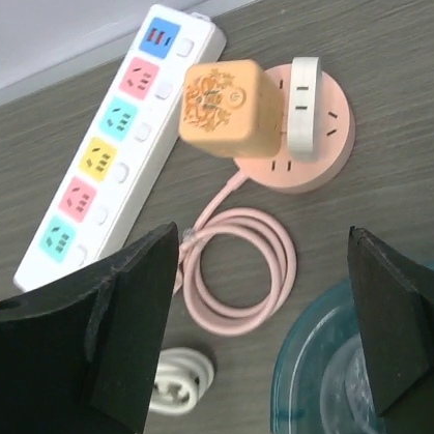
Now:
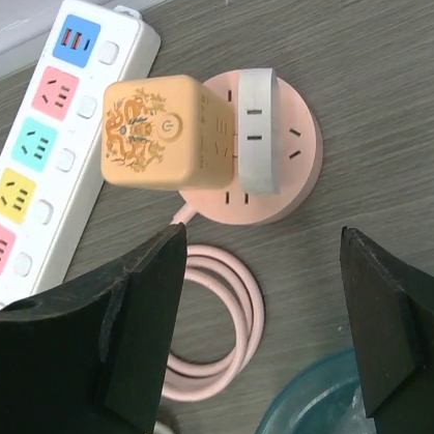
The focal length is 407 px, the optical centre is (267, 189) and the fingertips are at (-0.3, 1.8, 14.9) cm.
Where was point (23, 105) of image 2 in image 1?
[111, 87]
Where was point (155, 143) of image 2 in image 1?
[224, 110]
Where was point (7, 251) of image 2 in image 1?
[88, 203]
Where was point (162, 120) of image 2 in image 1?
[230, 92]
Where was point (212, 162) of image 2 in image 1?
[265, 129]
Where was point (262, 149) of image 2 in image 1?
[306, 120]
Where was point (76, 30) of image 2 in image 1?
[159, 29]
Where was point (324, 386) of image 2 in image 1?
[331, 307]
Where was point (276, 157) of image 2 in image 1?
[316, 132]
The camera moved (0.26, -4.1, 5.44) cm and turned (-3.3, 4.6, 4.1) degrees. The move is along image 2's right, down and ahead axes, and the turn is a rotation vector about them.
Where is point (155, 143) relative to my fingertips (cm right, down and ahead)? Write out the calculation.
In image 1: (224, 110)
Lens distortion: small
Corrected for the turn = (224, 110) rotated by (3.3, -4.6, -4.1) degrees = (183, 89)
Disparity in y = 89 - 143 = -54 px
Pixels from centre = 89 - 189 = -100 px
Depth = (focal length * move down - pixels from centre * move ahead) / disparity = (407 * (-4.1) - (-100) * 5.44) / (-54) = (-1668.7 - (-544)) / (-54) = -1124.7 / (-54) = 20.8 cm
Right of the camera = (x - centre x) * depth / focal length = (155 - 267) * 20.8 / 407 = -5.7 cm
Down from the camera = (y - centre y) * depth / focal length = (143 - 189) * 20.8 / 407 = -2.4 cm
Offset = (right, down, depth) - fingertips = (-5.7, -2.4, 20.8) - (-0.3, 1.8, 14.9) = (-5.4, -4.2, 5.9) cm
Between the fingers? no
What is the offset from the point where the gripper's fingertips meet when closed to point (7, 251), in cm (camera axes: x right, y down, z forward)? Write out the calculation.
In image 1: (88, 203)
Lens distortion: small
Corrected for the turn = (88, 203) rotated by (3.3, -4.6, -4.1) degrees = (48, 194)
Disparity in y = 194 - 251 = -57 px
Pixels from centre = 194 - 189 = 5 px
Depth = (focal length * move down - pixels from centre * move ahead) / disparity = (407 * (-4.1) - 5 * 5.44) / (-57) = (-1668.7 - 27.2) / (-57) = -1695.9 / (-57) = 29.8 cm
Right of the camera: about -19.3 cm
Down from the camera: about 4.6 cm
Offset = (right, down, depth) - fingertips = (-19.3, 4.6, 29.8) - (-0.3, 1.8, 14.9) = (-19.0, 2.8, 14.9) cm
Between the fingers? no
